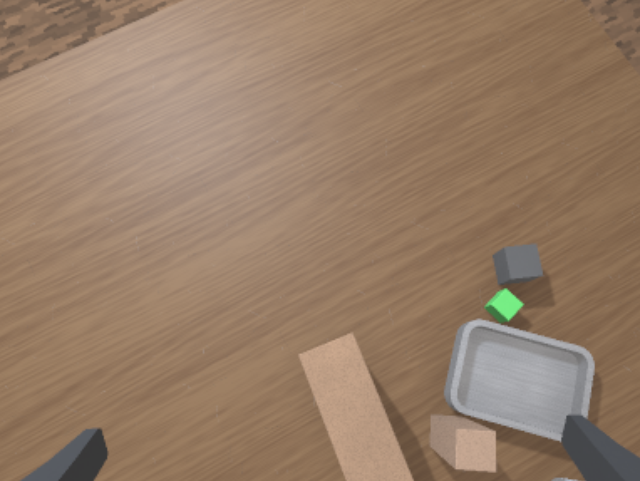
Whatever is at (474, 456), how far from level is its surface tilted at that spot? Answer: 0°
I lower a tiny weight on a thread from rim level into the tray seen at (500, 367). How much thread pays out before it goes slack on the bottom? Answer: 2.2 cm
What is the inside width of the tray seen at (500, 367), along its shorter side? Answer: 10.1 cm
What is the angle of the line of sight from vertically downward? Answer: 17°
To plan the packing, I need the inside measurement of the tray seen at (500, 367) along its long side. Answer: 14.9 cm
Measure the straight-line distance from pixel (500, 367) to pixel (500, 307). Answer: 7.8 cm
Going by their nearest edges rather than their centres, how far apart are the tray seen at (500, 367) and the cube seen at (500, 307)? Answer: 0.7 cm
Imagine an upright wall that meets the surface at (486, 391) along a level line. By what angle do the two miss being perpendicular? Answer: 0°
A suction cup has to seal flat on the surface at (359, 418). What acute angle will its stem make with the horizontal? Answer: 90°
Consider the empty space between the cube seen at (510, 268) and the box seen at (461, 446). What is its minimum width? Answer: 17.9 cm
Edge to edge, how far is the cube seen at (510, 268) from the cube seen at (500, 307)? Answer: 1.0 cm
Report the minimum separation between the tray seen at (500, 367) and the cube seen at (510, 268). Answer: 5.7 cm
